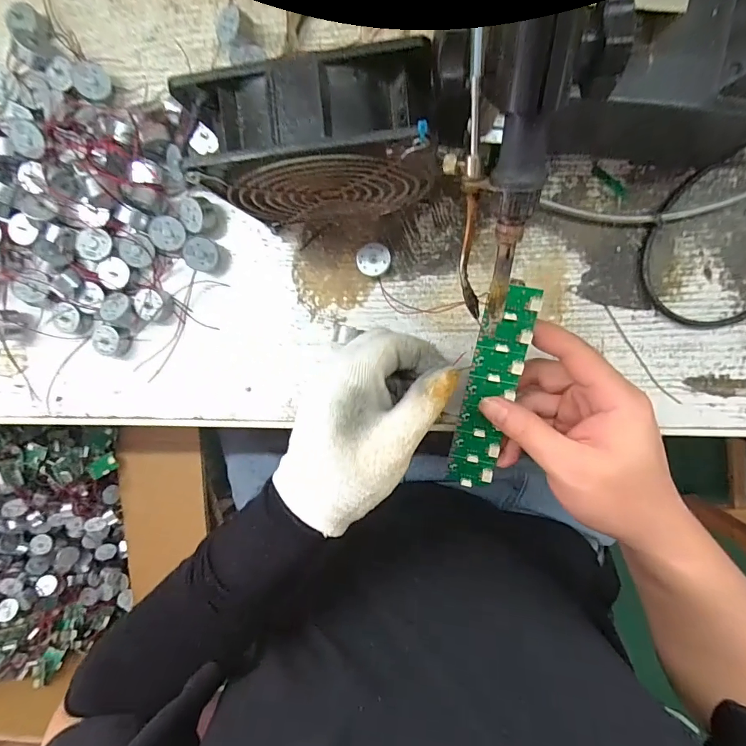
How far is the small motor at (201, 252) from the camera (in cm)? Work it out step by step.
Endpoints: (182, 254), (220, 254)
True size ≈ 2.8 cm
Apparent size = 220 - 182 = 38 px
Focal length ≈ 420 px
Distance from the camera = focal length * true size / apparent size = 420 * 2.8 / 38 = 30.9 cm
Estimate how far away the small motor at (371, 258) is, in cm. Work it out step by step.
Endpoints: (374, 242), (373, 278)
True size ≈ 2.6 cm
Apparent size = sqrt((374 - 373)^2 + (278 - 242)^2) = 36 px
Distance from the camera = focal length * true size / apparent size = 420 * 2.6 / 36 = 30.3 cm
